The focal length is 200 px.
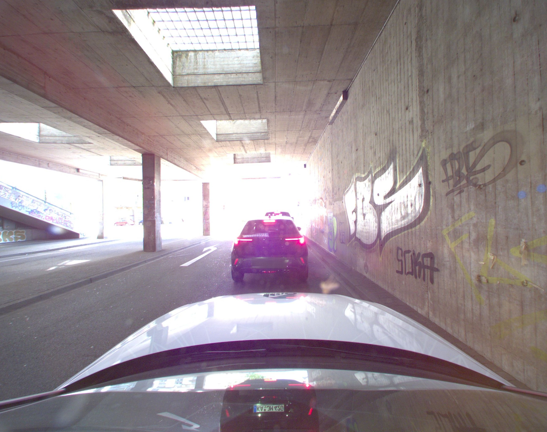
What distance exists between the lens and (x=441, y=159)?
2504 millimetres

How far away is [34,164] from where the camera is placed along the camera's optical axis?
1124 centimetres

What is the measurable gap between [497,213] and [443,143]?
3.37 ft

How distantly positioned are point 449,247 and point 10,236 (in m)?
21.7

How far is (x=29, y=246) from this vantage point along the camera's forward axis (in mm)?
11622

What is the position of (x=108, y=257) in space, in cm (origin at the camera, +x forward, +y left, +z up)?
(803, 663, -164)

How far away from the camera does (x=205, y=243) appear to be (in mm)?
11831

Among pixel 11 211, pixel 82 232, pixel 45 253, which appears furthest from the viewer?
pixel 82 232

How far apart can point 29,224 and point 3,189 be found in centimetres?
357

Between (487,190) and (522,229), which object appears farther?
(487,190)

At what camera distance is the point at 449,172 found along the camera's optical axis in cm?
244

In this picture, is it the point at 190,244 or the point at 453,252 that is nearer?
the point at 453,252

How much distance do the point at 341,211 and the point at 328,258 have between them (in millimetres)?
1602

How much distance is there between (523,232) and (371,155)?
2.97 metres

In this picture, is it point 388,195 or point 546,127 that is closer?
point 546,127

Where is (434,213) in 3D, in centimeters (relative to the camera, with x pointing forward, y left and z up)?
(265, -204, 1)

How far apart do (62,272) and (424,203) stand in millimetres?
8205

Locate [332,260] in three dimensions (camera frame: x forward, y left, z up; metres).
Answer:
(6.50, -1.74, -1.44)

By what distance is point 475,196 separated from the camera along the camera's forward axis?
2112 mm

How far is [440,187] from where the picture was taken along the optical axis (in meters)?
2.56

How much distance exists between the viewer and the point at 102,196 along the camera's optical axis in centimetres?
1567

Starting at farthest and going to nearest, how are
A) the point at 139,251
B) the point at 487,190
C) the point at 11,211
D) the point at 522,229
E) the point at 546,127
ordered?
the point at 11,211 → the point at 139,251 → the point at 487,190 → the point at 522,229 → the point at 546,127

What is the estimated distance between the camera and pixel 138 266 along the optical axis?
249 inches
